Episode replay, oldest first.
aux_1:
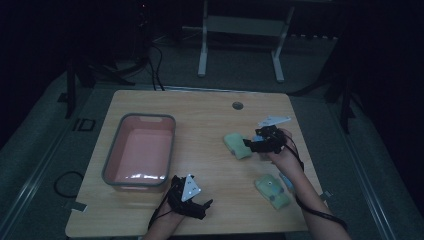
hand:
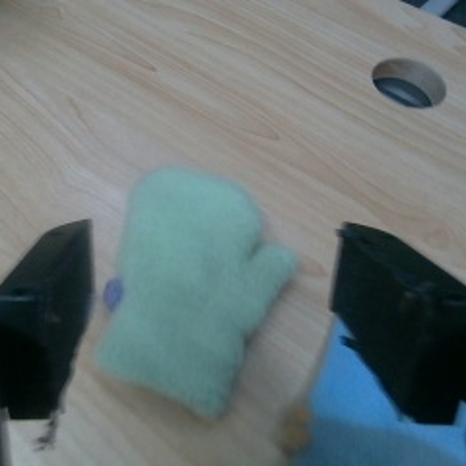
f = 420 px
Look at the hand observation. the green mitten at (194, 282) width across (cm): 7.4
